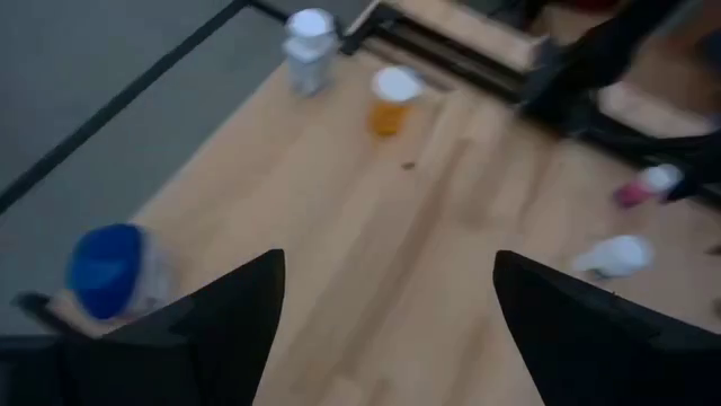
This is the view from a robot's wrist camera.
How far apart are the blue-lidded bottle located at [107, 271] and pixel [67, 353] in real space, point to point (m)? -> around 0.248m
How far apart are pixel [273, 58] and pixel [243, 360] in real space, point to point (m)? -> around 1.955m
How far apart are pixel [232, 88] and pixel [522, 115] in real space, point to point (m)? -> around 1.440m
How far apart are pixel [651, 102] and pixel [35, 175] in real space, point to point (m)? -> around 1.959m
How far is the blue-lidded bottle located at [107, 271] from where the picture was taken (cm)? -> around 23.8cm
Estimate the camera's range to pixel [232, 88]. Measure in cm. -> around 171.2cm
